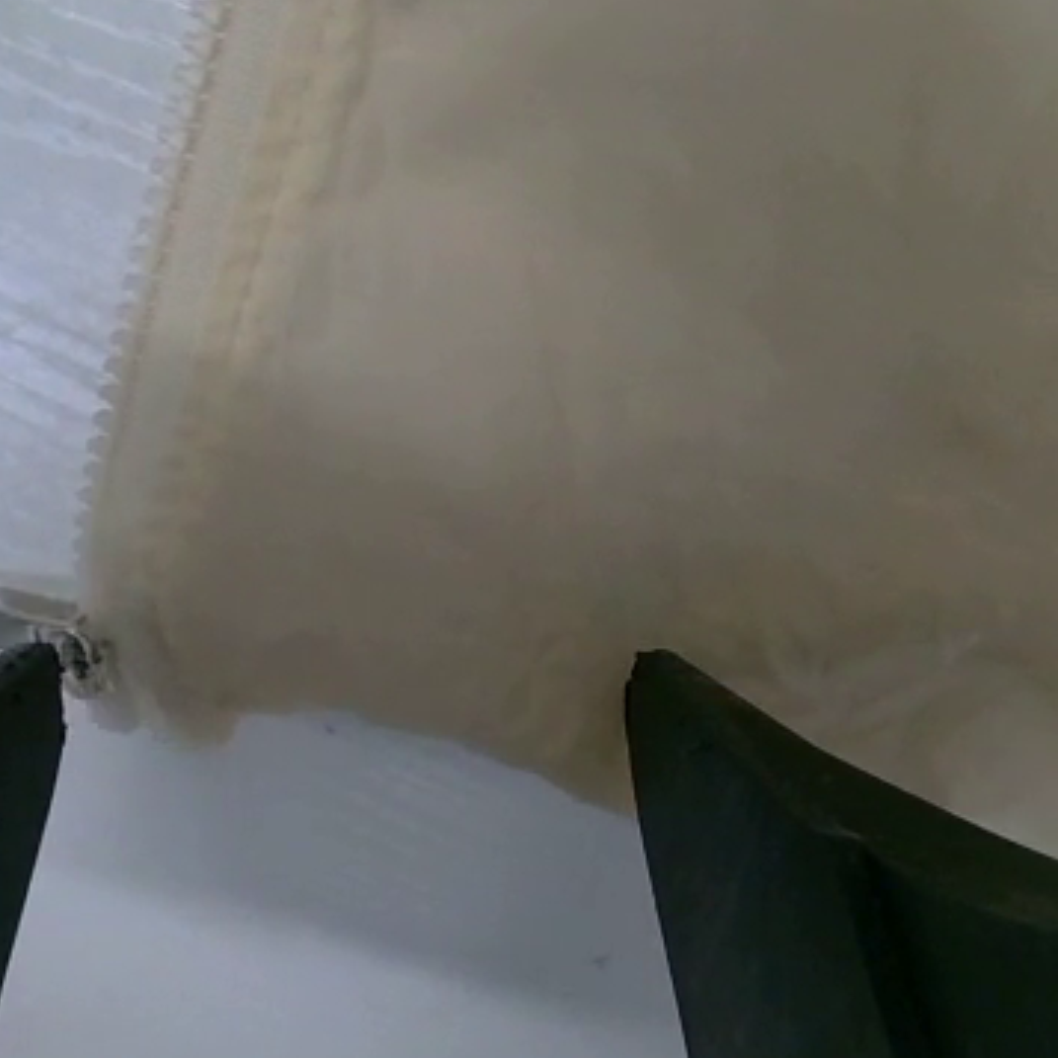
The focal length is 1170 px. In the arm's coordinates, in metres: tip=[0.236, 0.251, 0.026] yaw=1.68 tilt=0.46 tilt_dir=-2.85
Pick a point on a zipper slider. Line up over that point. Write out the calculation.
Zipper slider: at (81, 647)
Where the gripper would land: (352, 621)
Offset right in the picture ≈ -0.040 m
Offset up in the picture ≈ -0.006 m
Picture right, in the arm's axes = (cos(yaw), sin(yaw)) = (cos(1.68), sin(1.68)) = (-0.109, 0.994)
Picture up, in the arm's axes = (-sin(yaw), cos(yaw)) = (-0.994, -0.109)
Move = offset right * picture right + offset up * picture up = -0.040 * (-0.109, 0.994) + (-0.006) * (-0.994, -0.109) = (0.010, -0.039) m
Goal = tip + move = (0.236, 0.251) + (0.010, -0.039) = (0.246, 0.212) m
Distance to move = sqrt(0.010^2 + (-0.039)^2) = 0.040 m
Lined up already (within 0.02 m)? 0.040 >= 0.02, so no
